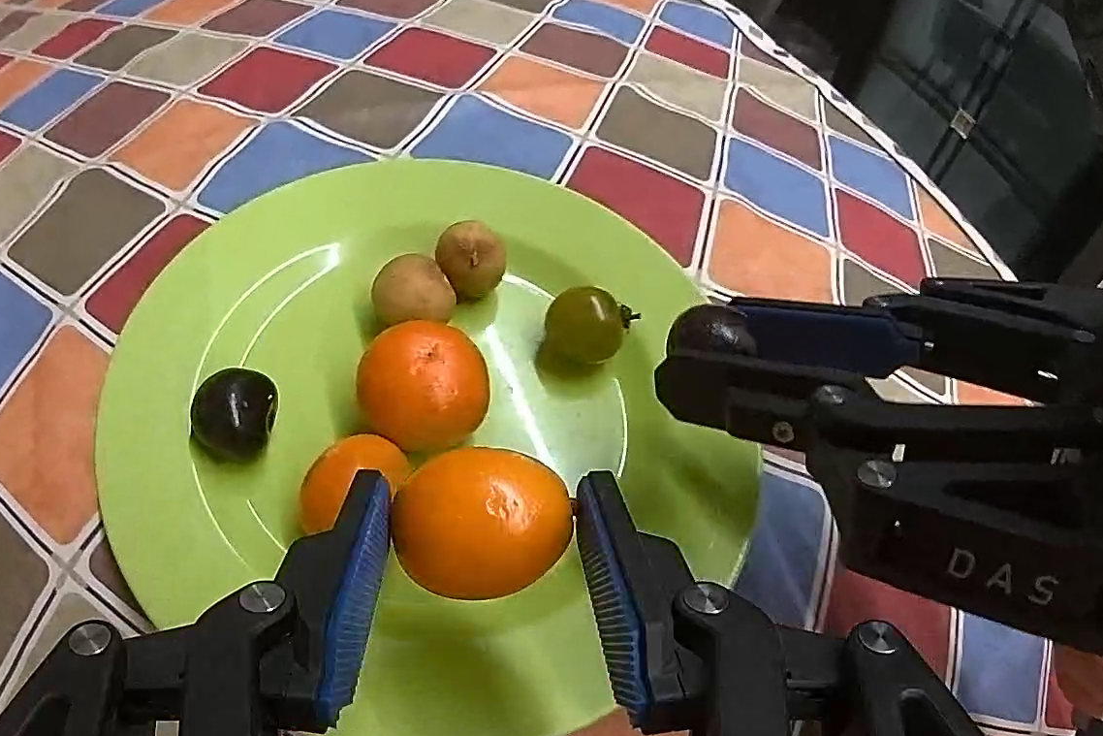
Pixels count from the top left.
Q1. Horizontal position check: is the dark plum right or left of the green fruit at pixel column 584, row 324 in the image?
A1. left

Q2. Benchmarked against the green fruit at pixel column 584, row 324, is the large orange at pixel column 481, row 523 farther or closer from the viewer's standpoint?
A2. closer

Q3. Along the horizontal axis of the image, is the large orange at pixel column 481, row 523 left or right of the green plate at pixel column 258, row 298?
A3. right

Q4. With respect to the picture, does the green plate at pixel column 258, row 298 head down or up to reach the large orange at pixel column 481, row 523?
A4. down

Q5. Toward the dark plum: does the large orange at pixel column 481, row 523 go closer to the camera or farther from the camera?
A5. farther

Q6. Toward the green fruit at pixel column 584, row 324, does the large orange at pixel column 481, row 523 need to move up or down in the image?
A6. up

Q7. In the image, is the dark plum up or down from the green plate at pixel column 258, row 298?
A7. down

